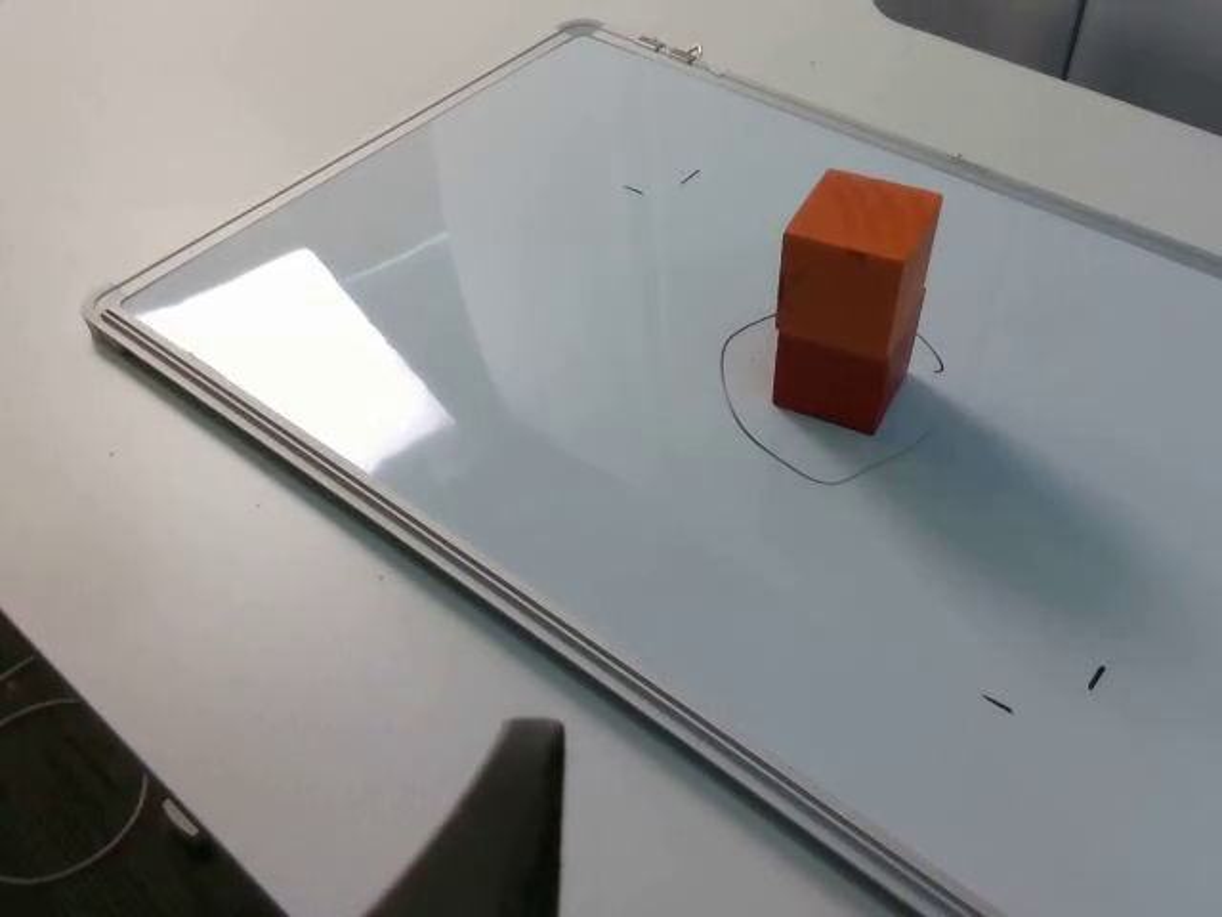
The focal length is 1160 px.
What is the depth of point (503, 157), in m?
0.692
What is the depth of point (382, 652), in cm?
46.7
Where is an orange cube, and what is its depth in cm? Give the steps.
Position in the image: (860, 239)
Opposite edges: (821, 416), (873, 177)
Size in the image = sqrt((873 - 821)^2 + (416 - 177)^2) = 245 px
Real size: about 10.6 cm
Depth = focal length * real size / size in the image = 1160 * 10.6 / 245 = 50.2 cm
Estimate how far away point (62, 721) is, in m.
1.441
